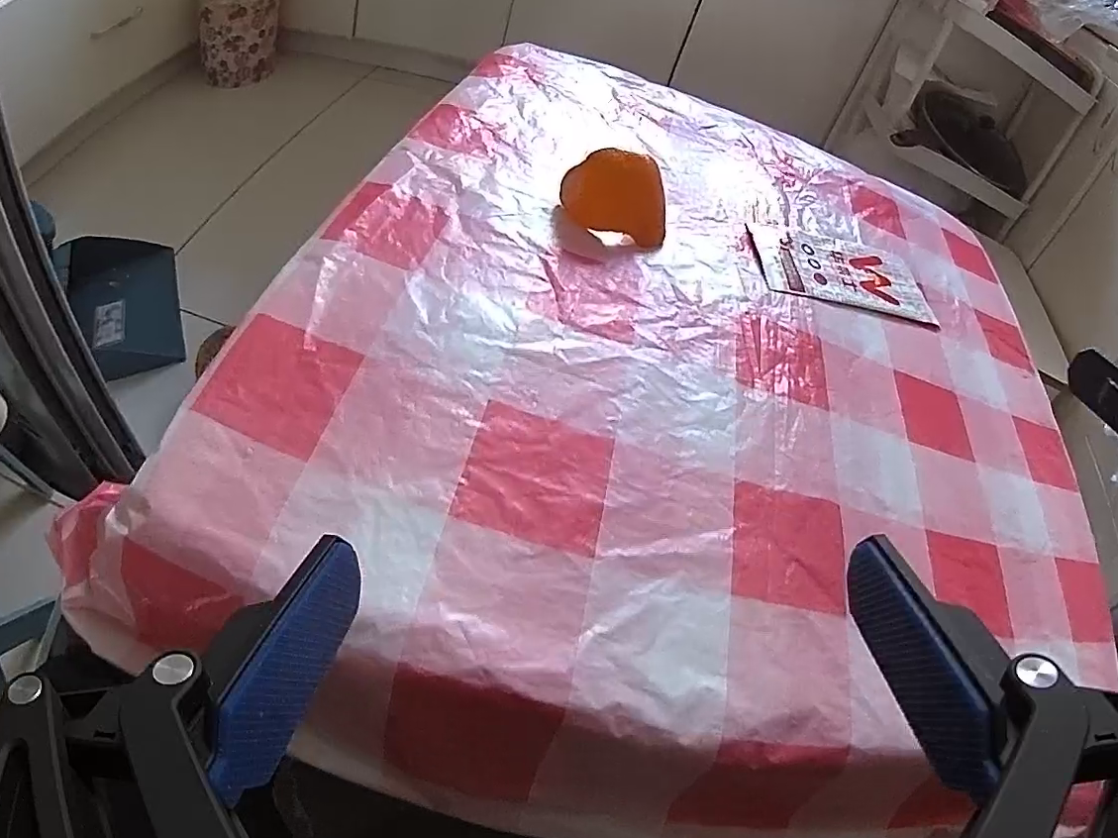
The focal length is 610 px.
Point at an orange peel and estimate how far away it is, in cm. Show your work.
Position in the image: (615, 198)
Opposite edges: (564, 175), (665, 209)
Size in the image = sqrt((665 - 564)^2 + (209 - 175)^2) = 107 px
True size ≈ 6.2 cm
Distance from the camera = focal length * true size / size in the image = 610 * 6.2 / 107 = 35.3 cm
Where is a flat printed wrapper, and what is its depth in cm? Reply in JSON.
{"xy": [843, 274], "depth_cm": 39.2}
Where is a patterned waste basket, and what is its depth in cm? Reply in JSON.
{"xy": [239, 25], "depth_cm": 98.7}
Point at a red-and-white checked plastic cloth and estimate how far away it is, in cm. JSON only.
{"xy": [605, 441], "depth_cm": 25.1}
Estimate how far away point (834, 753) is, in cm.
18.3
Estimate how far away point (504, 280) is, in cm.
29.6
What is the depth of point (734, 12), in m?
1.050
